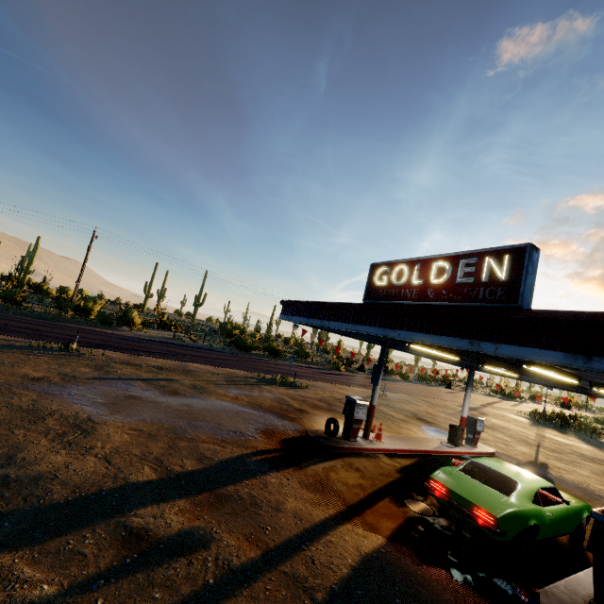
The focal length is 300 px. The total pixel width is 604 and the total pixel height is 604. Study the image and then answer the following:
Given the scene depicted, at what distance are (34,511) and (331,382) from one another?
2105 cm

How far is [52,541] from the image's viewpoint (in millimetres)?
4219

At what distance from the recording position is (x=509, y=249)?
24.3 feet

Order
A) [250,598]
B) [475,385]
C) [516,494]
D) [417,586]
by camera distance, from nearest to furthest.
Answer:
1. [250,598]
2. [417,586]
3. [516,494]
4. [475,385]

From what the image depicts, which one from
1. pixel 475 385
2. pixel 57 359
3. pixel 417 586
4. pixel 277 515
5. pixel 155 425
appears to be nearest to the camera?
pixel 417 586

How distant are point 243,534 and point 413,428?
13.8 metres

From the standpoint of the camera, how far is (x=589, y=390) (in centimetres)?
1339

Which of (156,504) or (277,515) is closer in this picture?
(156,504)

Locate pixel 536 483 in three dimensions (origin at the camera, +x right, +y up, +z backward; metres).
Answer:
(5.69, -4.41, -7.33)

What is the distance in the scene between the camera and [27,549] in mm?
4012

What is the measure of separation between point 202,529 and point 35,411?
6.12 meters

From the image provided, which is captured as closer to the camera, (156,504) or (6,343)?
(156,504)

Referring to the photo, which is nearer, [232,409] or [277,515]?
[277,515]

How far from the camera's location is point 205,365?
19250mm

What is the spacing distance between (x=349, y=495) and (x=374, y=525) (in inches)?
41.4

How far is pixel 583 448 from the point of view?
2227 cm

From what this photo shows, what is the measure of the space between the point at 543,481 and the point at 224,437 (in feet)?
28.2

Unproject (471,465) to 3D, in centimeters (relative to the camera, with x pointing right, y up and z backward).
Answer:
(446, -431, -795)

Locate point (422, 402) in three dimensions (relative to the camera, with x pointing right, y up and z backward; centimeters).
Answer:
(1044, -872, -2620)

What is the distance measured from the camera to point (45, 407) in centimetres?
832

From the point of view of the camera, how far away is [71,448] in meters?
6.61

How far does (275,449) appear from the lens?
9.29 m

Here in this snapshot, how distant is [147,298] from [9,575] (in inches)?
2311
